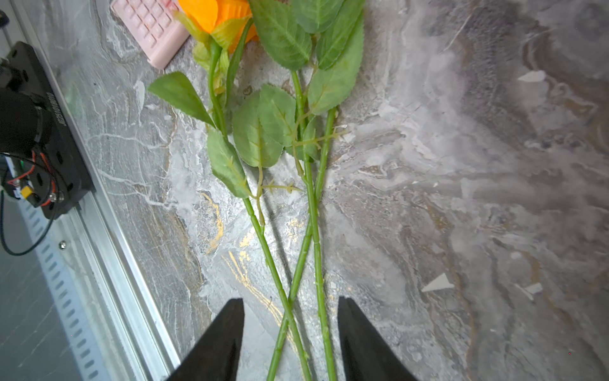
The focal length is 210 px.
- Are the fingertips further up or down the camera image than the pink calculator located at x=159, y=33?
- In the camera image, the fingertips appear further down.
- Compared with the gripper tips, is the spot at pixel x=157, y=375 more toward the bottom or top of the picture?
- The spot at pixel x=157, y=375 is nearer the bottom of the picture than the gripper tips.
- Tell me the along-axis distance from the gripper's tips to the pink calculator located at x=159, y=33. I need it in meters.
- 0.159 meters in the pointing direction.
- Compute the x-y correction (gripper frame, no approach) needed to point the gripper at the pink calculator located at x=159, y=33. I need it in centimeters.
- Go 11.8 centimeters left and 11.7 centimeters up.
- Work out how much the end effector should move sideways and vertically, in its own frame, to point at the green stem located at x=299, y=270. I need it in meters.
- It's 0.004 meters right and 0.038 meters down in the gripper's frame.
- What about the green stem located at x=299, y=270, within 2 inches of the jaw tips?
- no
